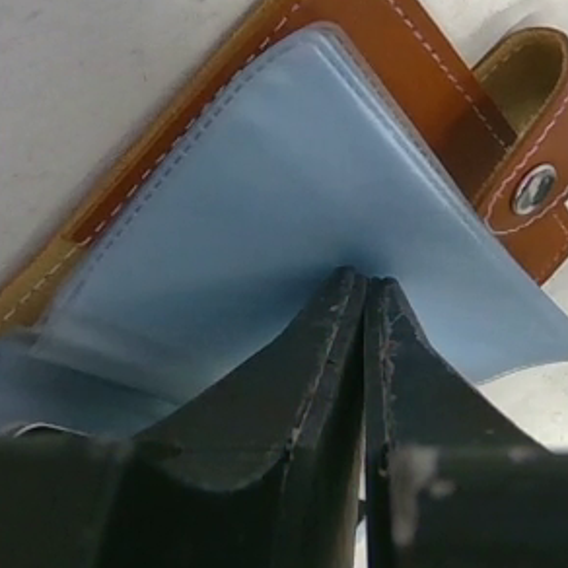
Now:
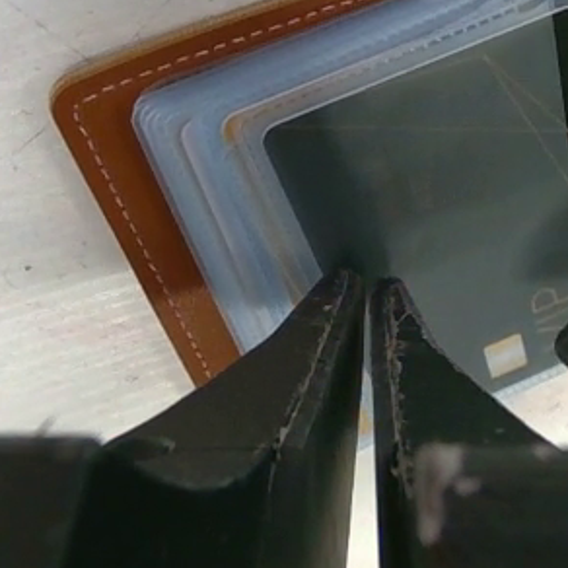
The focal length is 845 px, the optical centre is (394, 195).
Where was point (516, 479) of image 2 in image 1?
on the gripper
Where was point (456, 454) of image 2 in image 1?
on the gripper
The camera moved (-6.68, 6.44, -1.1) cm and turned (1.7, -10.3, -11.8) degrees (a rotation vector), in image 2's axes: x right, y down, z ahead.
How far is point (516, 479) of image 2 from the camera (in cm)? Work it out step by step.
Same point in image 1: it moves with the camera, so can't triangulate
Depth ≈ 3.2 cm
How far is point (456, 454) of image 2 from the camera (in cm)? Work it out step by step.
Same point in image 1: it moves with the camera, so can't triangulate
Depth ≈ 3.3 cm
